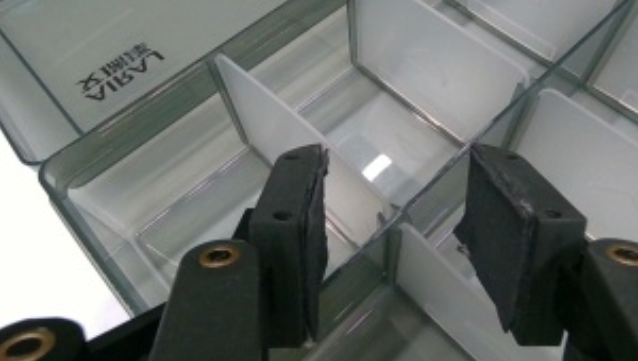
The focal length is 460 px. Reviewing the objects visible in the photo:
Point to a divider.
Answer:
(398,221)

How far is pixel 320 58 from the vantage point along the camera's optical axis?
17.0 centimetres

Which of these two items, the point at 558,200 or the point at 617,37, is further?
the point at 617,37

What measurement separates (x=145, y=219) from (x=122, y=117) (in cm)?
4.7

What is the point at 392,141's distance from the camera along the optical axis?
0.495 ft

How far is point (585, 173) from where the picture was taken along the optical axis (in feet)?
0.360

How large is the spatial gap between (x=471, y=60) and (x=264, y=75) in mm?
78

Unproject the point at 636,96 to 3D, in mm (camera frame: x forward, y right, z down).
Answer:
(139, 103, -27)

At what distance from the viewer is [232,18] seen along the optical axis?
187 mm

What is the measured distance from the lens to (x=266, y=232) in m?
0.067

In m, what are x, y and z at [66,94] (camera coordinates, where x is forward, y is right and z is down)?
(0.178, -0.091, -0.031)

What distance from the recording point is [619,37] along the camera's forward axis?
0.423 feet

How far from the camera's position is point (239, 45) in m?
0.123

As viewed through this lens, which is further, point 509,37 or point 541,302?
point 509,37

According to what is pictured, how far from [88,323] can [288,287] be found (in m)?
0.092

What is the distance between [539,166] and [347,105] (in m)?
0.067

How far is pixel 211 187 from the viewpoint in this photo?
149mm

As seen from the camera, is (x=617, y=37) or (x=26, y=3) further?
(x=26, y=3)
